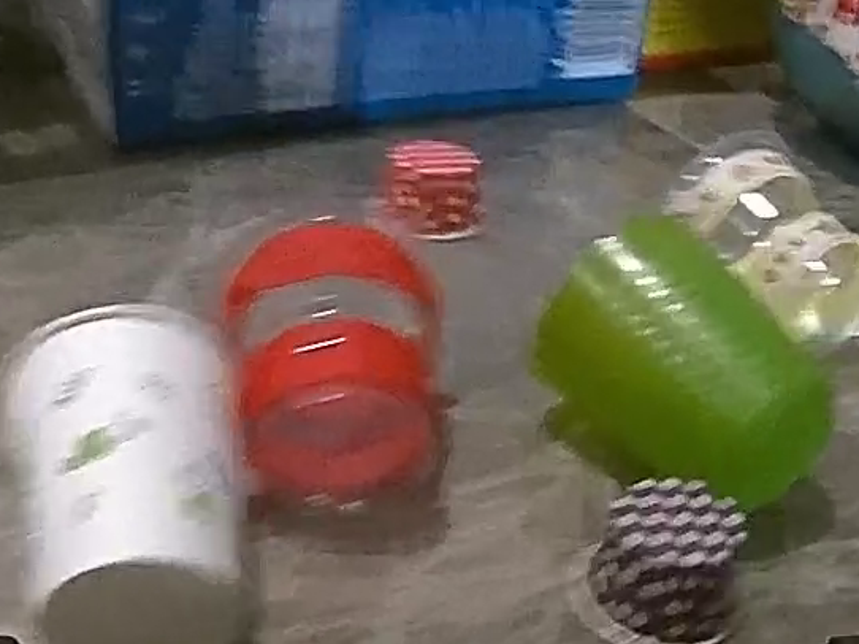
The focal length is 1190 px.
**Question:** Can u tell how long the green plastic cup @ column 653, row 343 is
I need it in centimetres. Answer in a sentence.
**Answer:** The length of the green plastic cup @ column 653, row 343 is about 9.6 cm.

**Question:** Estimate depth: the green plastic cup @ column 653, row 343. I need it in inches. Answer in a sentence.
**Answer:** The estimated depth of the green plastic cup @ column 653, row 343 from the camera is 13.8 in.

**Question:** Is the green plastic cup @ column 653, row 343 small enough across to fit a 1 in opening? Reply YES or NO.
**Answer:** NO

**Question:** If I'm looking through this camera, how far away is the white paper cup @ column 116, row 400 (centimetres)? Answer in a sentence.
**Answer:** The estimated depth of the white paper cup @ column 116, row 400 from the camera is 28.8 cm.

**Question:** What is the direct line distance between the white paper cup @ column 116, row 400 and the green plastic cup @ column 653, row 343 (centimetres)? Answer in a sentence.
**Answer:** The actual distance between the white paper cup @ column 116, row 400 and the green plastic cup @ column 653, row 343 is close to 15.9 cm.

